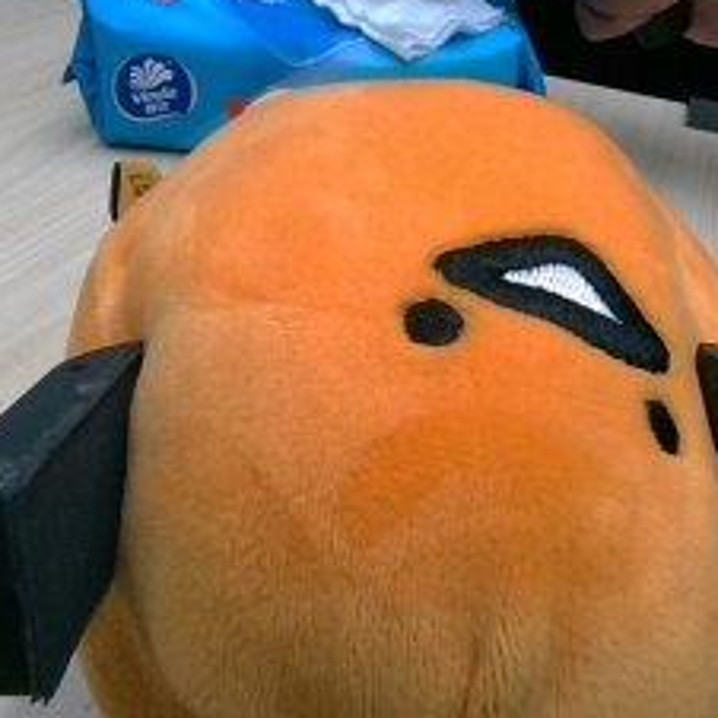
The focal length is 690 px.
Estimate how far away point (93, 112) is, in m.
0.31
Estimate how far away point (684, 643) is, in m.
0.07
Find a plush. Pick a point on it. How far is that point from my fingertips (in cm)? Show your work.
Where the fingertips would meet: at (414, 382), depth: about 11.4 cm
Plush: at (417, 297), depth: about 7.9 cm
Ahead = object depth - fingertip depth = 7.9 - 11.4 = -3.5 cm
Right of the fingertips: about -0.3 cm
Down from the fingertips: about -1.2 cm
Total distance = sqrt(ahead^2 + right^2 + down^2) = sqrt((-3.5)^2 + (-0.3)^2 + (-1.2)^2) = 3.7 cm
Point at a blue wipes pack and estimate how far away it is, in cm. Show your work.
Position in the image: (208, 33)
Opposite edges: (74, 52), (532, 52)
Apparent size = 532 - 74 = 458 px
Physical size: about 19.4 cm
Depth = focal length * physical size / apparent size = 690 * 19.4 / 458 = 29.2 cm
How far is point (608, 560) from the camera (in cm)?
6.9
